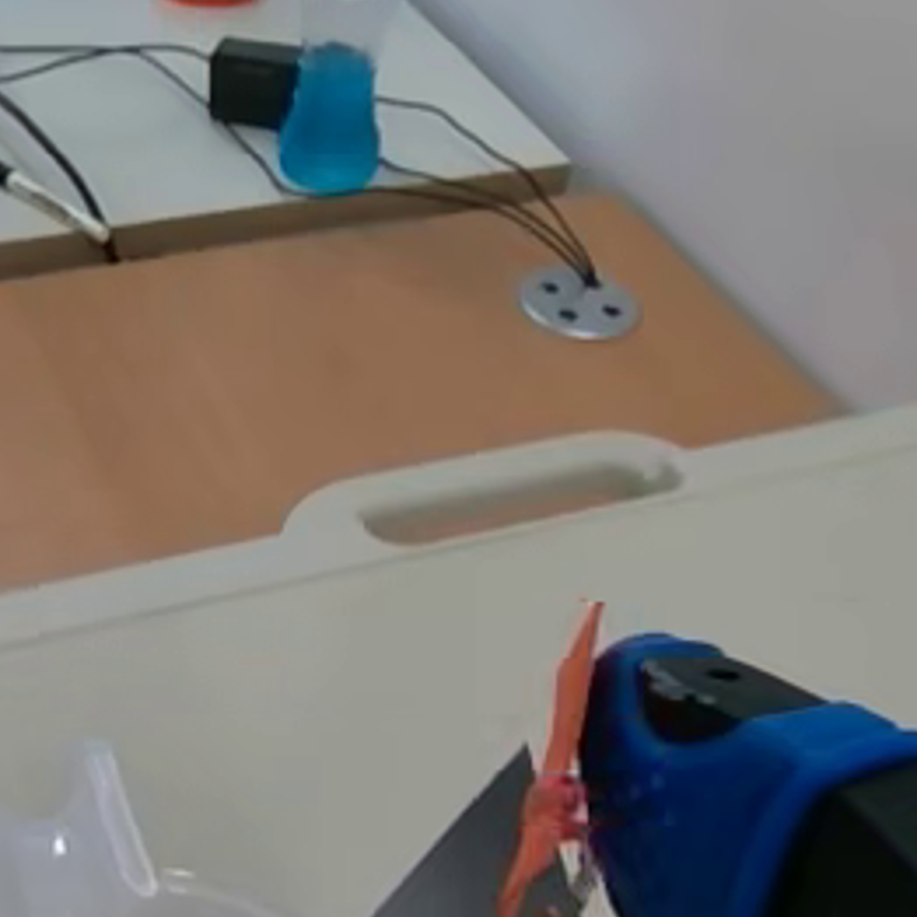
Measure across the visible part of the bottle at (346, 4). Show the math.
Real size: about 5.3 cm
Opposite edges: (307, 1), (394, 9)
Size in pixels = sqrt((394 - 307)^2 + (9 - 1)^2) = 87 px
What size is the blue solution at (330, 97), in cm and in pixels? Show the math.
Real size: about 9.2 cm
Opposite edges: (330, 43), (330, 194)
Size in pixels = 194 - 43 = 151 px
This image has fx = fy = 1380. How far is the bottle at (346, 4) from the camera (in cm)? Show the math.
Depth = focal length * real size / size in pixels = 1380 * 5.3 / 87 = 84.1 cm
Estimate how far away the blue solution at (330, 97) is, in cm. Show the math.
Depth = focal length * real size / size in pixels = 1380 * 9.2 / 151 = 84.1 cm
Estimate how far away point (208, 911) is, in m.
0.21
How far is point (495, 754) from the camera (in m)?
0.34
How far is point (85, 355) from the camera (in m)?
0.79
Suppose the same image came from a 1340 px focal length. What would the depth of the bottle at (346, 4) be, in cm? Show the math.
Depth = focal length * real size / size in pixels = 1340 * 5.3 / 87 = 81.6 cm
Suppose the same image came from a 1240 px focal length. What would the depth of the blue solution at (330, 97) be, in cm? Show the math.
Depth = focal length * real size / size in pixels = 1240 * 9.2 / 151 = 75.5 cm
